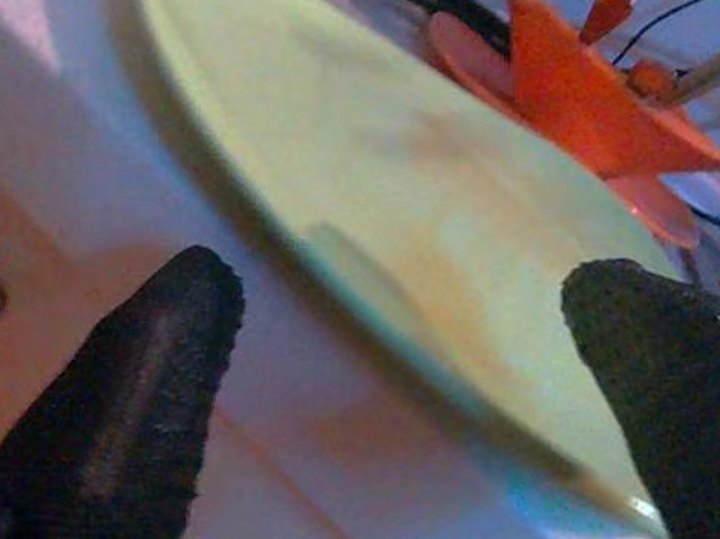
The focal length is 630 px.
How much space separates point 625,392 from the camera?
90mm

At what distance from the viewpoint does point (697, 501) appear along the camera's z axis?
7.2 centimetres

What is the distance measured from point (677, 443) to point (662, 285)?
22mm

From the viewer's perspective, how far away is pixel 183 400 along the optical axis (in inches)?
2.92

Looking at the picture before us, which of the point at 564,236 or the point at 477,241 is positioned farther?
the point at 564,236

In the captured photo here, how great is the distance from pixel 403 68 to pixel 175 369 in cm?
22.4

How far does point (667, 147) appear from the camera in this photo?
1.130 feet

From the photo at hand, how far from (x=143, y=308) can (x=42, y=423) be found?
0.019 metres

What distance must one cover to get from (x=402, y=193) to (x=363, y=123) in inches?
1.41

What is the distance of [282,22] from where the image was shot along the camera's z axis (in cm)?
21.3

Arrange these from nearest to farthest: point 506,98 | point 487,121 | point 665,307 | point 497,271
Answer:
1. point 665,307
2. point 497,271
3. point 487,121
4. point 506,98

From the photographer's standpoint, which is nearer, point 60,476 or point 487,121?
point 60,476

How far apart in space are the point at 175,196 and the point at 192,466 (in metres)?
0.063

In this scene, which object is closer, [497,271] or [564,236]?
[497,271]

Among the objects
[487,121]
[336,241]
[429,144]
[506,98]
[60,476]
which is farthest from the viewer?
[506,98]

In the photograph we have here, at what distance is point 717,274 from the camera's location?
0.475 m

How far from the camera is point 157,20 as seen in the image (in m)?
0.129

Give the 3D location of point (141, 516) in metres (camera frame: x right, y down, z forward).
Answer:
(-0.022, 0.025, 0.064)

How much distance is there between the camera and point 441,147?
0.237 meters

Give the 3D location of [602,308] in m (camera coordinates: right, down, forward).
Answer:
(0.038, 0.006, 0.097)

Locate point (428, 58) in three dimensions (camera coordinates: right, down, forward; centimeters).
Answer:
(4.3, -13.1, 37.9)

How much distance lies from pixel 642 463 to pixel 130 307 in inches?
2.76

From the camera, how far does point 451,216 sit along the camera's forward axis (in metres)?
0.194
